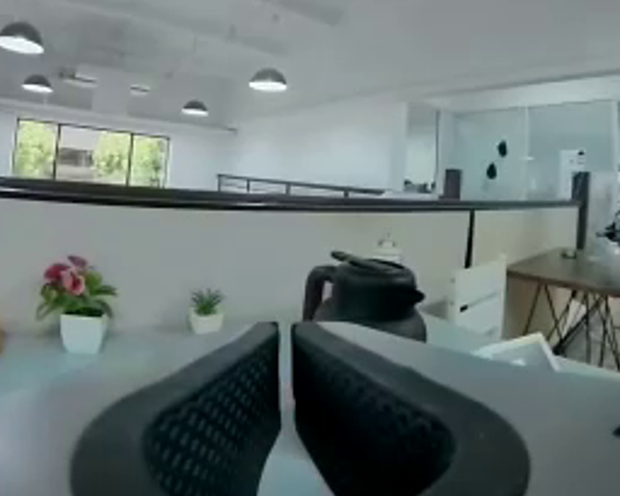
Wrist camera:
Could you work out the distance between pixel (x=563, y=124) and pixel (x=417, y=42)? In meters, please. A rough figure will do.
It comes to 2.3 m.
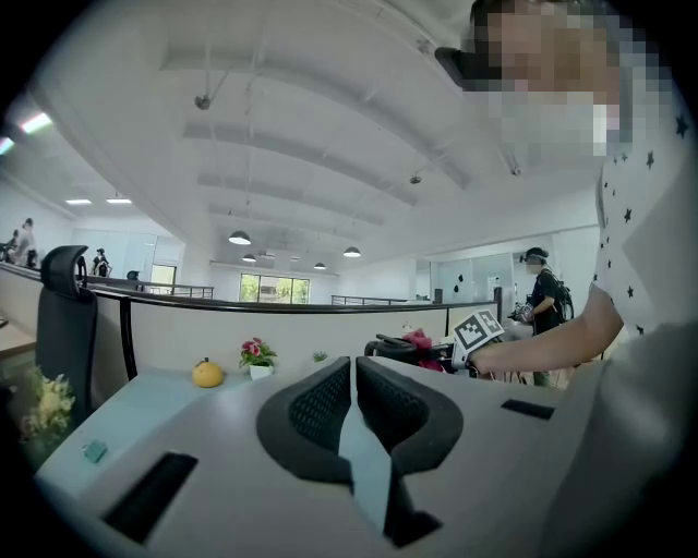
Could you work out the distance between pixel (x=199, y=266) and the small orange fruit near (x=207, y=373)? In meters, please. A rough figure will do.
It comes to 5.8 m.
